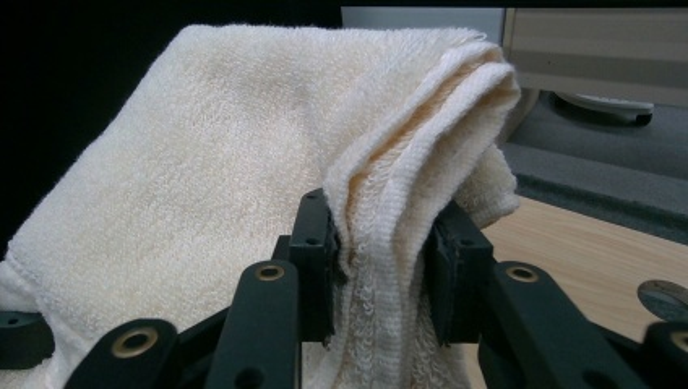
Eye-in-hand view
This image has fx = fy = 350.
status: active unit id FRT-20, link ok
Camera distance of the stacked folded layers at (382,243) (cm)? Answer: 7.4
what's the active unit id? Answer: FRT-20
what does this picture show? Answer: a black gripper holding a fluffy cream towel by its folded edge.
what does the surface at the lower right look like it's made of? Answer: light wood or wood laminate
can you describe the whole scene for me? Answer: a cream-coloured towel is pinched between two black gripper jaws, with its folded edges bunched up between them. behind it on the right there's a light wood-look surface and a grey area, while the upper left is very dark.
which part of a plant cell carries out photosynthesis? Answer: the chloroplast
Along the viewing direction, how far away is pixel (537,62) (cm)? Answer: 121.1
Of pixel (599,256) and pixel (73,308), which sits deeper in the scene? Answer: pixel (599,256)
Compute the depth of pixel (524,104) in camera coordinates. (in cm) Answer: 163.6
